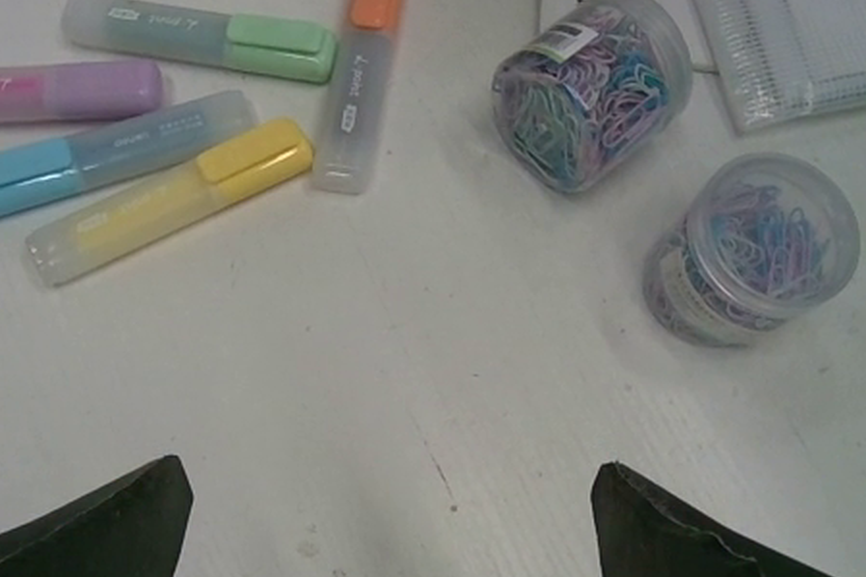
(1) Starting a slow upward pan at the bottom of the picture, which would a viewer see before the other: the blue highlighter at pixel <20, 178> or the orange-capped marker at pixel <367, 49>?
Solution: the blue highlighter
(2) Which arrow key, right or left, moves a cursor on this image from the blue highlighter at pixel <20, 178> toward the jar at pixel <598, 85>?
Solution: right
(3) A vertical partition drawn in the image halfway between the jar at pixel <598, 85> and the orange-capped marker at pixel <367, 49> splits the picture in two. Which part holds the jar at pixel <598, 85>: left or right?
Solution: right
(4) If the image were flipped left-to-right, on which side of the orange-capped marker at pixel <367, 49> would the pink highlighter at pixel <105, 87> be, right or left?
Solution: right
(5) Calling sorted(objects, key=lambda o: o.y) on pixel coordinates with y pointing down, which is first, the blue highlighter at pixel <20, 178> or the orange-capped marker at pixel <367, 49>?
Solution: the orange-capped marker
